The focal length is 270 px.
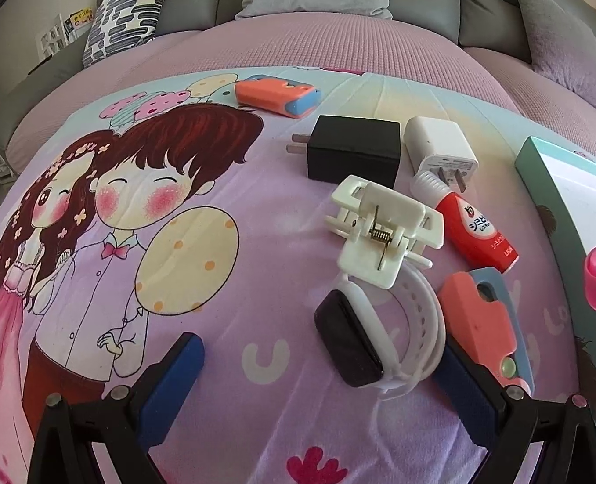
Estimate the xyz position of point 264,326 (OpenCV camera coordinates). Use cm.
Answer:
(-1.5, 3.7, 11.4)

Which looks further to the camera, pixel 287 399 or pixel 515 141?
pixel 515 141

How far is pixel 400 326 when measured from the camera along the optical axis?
0.110m

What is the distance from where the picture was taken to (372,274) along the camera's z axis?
0.311ft

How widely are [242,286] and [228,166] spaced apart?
3.32 inches

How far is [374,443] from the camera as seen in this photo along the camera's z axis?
0.272ft

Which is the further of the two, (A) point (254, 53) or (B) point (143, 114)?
(A) point (254, 53)

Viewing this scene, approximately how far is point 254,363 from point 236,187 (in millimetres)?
101

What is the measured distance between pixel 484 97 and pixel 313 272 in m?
0.373

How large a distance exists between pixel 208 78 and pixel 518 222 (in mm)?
337

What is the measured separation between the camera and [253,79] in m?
0.216

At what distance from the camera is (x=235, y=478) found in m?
0.076

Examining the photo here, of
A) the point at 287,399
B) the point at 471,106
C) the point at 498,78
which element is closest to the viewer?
the point at 287,399

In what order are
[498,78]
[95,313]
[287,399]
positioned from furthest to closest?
[498,78] > [95,313] > [287,399]

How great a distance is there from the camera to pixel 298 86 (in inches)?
7.77

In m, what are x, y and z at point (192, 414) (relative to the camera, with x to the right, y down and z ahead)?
(-0.047, 0.073, 0.092)

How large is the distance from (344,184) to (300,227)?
3.5 centimetres

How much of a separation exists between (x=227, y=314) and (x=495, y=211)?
17.2 centimetres

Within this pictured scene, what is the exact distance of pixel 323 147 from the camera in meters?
0.139

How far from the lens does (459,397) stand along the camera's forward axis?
0.073 m

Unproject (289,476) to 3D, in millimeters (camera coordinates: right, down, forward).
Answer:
(-5, 92, 77)

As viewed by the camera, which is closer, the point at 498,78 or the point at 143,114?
the point at 143,114

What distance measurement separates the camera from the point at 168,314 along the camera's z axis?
11.9 centimetres
